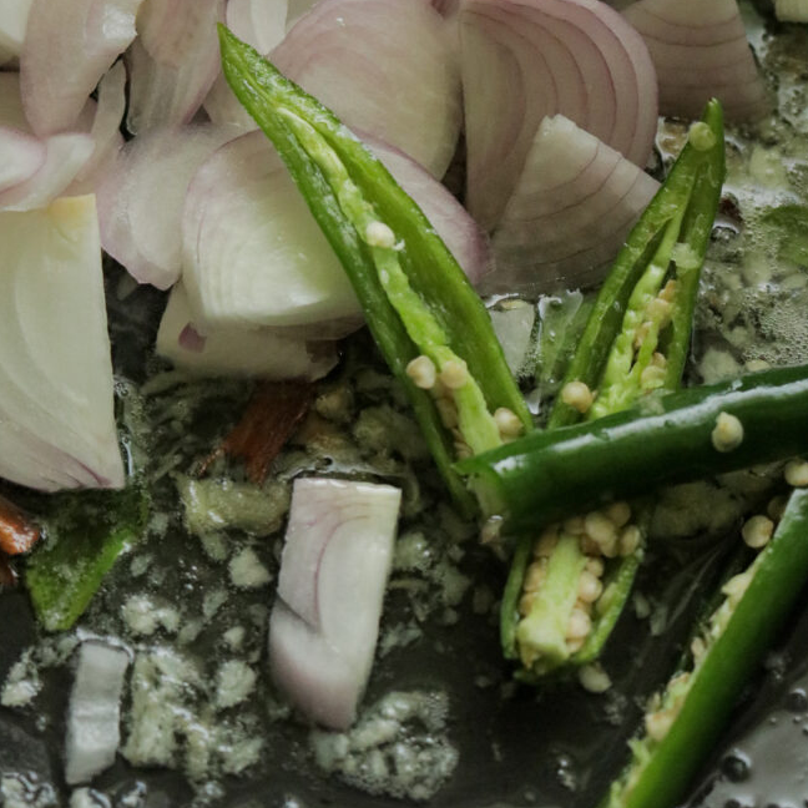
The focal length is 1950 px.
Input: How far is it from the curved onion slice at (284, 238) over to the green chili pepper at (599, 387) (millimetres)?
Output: 37
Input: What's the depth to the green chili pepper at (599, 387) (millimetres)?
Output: 207
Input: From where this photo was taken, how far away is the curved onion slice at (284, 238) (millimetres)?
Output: 212
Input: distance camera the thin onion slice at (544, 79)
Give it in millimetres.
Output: 220
